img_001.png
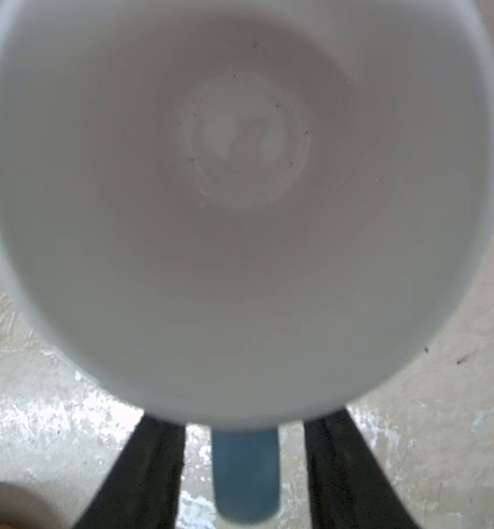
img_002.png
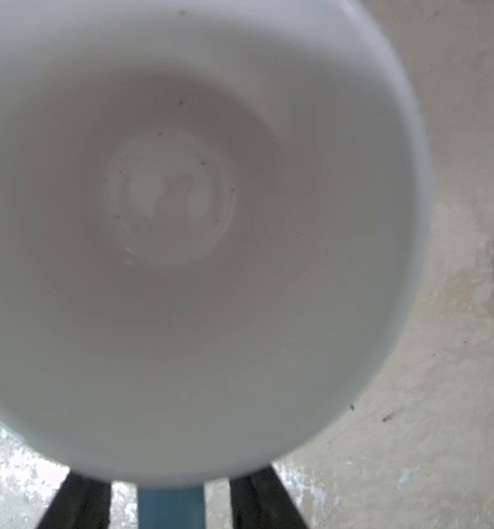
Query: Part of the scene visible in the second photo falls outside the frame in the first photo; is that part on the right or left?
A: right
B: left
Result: A
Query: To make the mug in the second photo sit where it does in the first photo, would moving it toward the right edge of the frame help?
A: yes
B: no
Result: A
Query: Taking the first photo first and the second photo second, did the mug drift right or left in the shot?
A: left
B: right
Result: A
